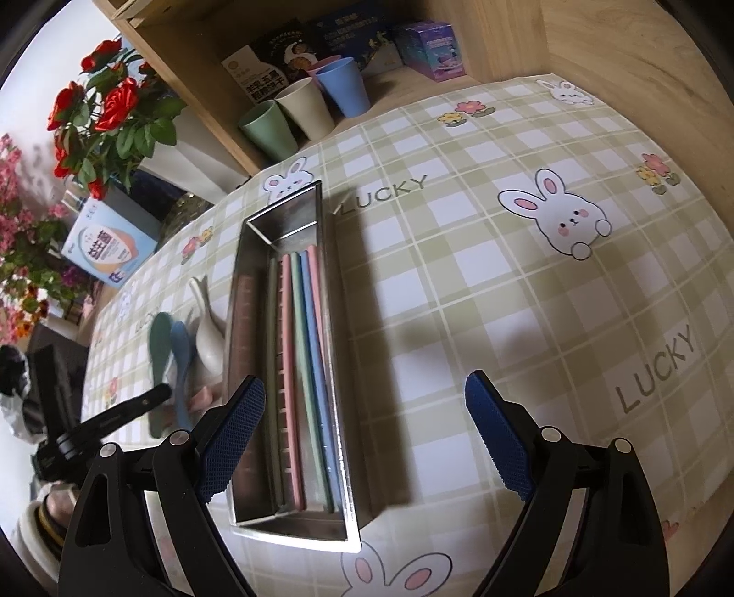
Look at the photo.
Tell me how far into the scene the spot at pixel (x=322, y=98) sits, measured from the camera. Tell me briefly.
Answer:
From the lens, the spot at pixel (x=322, y=98) is about 373 mm away.
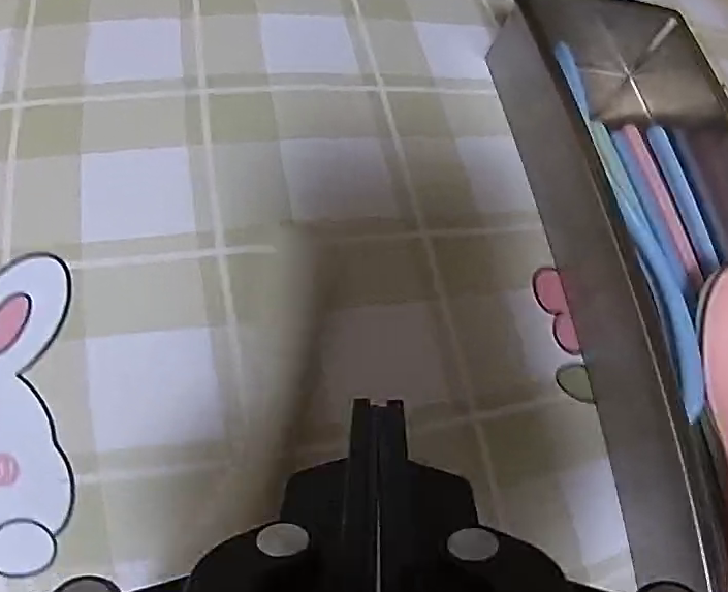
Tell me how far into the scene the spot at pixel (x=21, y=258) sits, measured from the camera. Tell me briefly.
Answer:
From the lens, the spot at pixel (x=21, y=258) is about 167 mm away.
